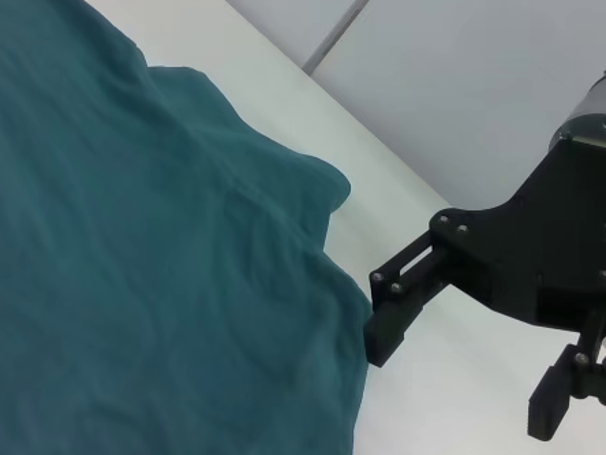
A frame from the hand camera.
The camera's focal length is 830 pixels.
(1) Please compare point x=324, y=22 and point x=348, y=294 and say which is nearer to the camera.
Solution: point x=348, y=294
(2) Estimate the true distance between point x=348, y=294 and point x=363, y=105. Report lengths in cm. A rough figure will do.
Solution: 38 cm
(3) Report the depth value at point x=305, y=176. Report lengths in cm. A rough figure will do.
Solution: 55 cm
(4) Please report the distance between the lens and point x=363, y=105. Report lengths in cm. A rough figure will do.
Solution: 82 cm
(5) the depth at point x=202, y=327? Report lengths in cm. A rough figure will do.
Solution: 38 cm
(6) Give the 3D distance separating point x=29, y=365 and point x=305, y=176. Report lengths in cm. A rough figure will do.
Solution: 29 cm
